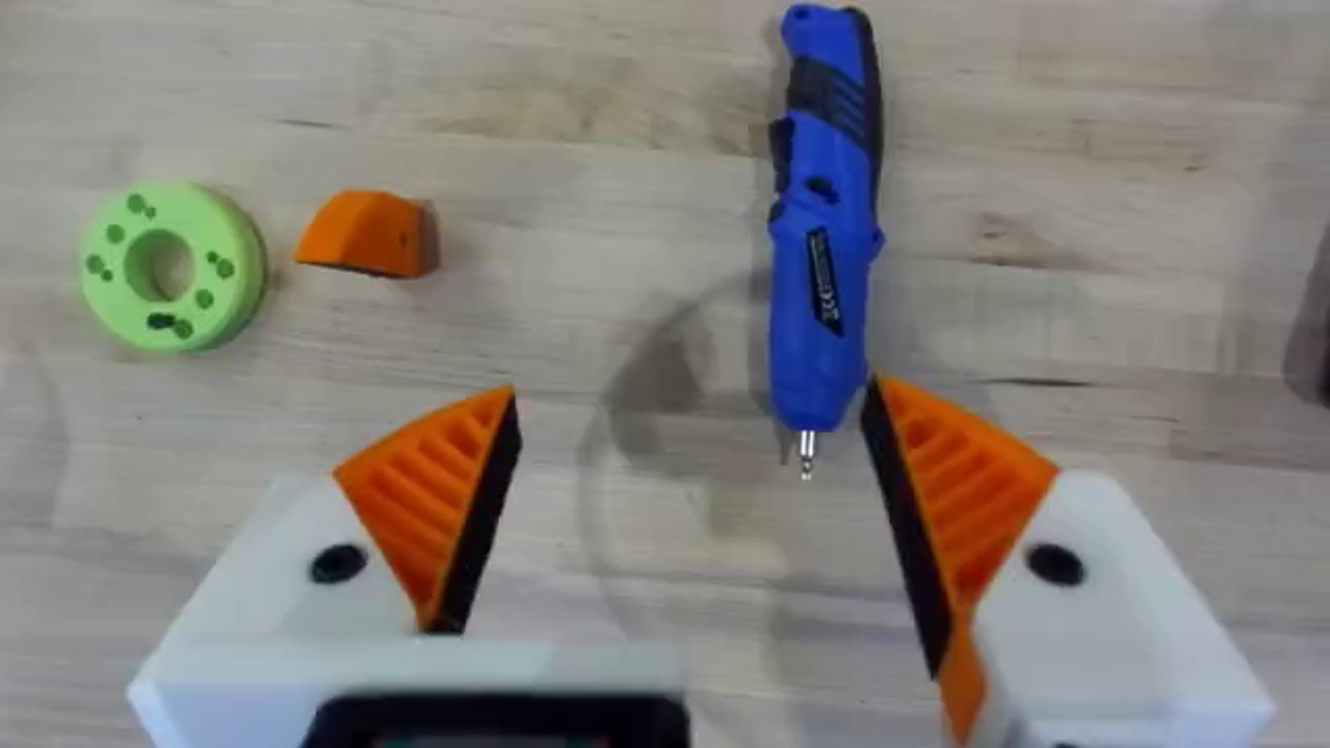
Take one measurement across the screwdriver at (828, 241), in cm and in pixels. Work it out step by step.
Actual span ≈ 5.3 cm
Opposite edges: (772, 241), (882, 241)
Apparent span = 882 - 772 = 110 px
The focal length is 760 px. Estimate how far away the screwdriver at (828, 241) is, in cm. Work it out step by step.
Distance = focal length · actual span / apparent span = 760 · 5.3 / 110 = 36.6 cm
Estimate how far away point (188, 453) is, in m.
0.416
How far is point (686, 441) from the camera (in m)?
0.403
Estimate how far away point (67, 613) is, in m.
0.423
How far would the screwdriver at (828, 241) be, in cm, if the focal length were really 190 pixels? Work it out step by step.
Distance = focal length · actual span / apparent span = 190 · 5.3 / 110 = 9.2 cm
